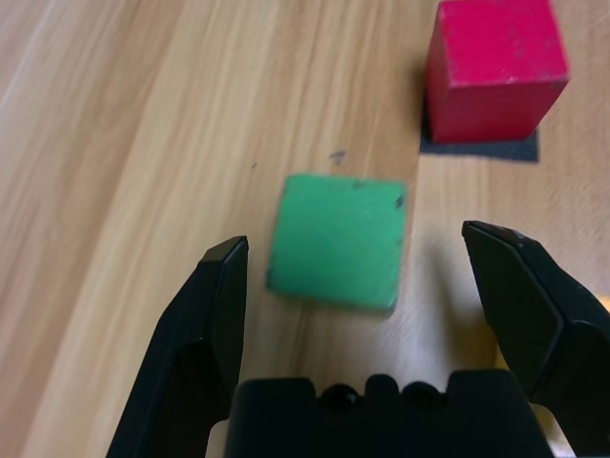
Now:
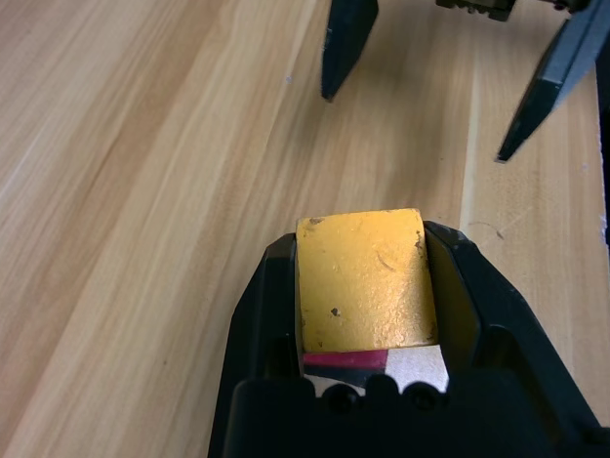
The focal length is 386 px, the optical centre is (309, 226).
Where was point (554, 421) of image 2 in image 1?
on the gripper
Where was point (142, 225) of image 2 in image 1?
[212, 38]
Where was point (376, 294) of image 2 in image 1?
moved
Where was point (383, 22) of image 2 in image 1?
out of view
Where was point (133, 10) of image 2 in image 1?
out of view
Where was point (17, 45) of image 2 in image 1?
out of view
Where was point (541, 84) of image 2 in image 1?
out of view
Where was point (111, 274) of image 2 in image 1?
[185, 93]
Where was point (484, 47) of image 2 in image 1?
out of view
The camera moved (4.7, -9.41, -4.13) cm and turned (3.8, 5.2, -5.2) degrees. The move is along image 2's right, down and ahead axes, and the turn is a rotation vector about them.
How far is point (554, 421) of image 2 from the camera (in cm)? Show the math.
Same point in image 1: it moves with the camera, so can't triangulate
Depth by eye ≈ 6.2 cm
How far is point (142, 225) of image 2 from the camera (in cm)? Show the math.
Same point in image 1: (212, 38)
Lens distortion: small
With the camera's turn undone = (212, 38) rotated by (-3.8, -5.2, 5.2) degrees = (194, 55)
Disparity in y = 55 − 225 = -170 px
Pixels from centre = 55 − 226 = -171 px
Depth = (focal length × move down − pixels from centre × move ahead) / disparity = (386 × (-9.41) − (-171) × (-4.13)) / (-170) = (-3632.26 − 706.23) / (-170) = -4338.49 / (-170) = 25.5 cm
